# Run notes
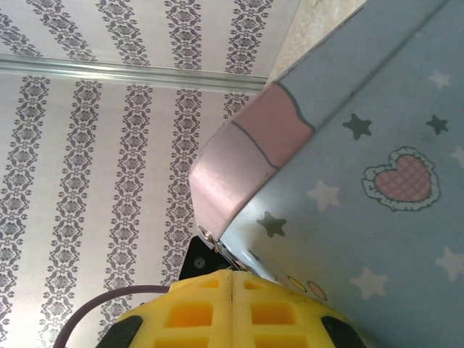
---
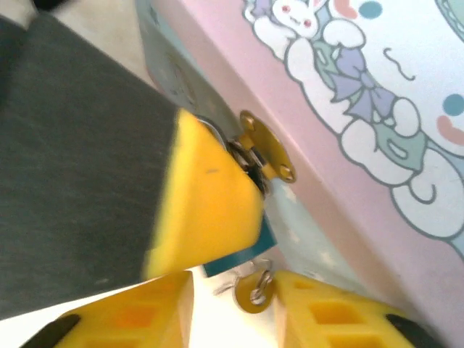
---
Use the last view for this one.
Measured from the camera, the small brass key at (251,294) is 8.6 centimeters away.
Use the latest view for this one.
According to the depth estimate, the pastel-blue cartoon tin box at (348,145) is 6.9 centimeters from the camera.
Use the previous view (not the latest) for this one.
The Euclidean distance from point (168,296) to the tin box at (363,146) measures 6.1 centimeters.
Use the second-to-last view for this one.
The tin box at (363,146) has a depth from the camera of 6.8 centimeters.
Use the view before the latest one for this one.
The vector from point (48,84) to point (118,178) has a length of 31.9 centimeters.
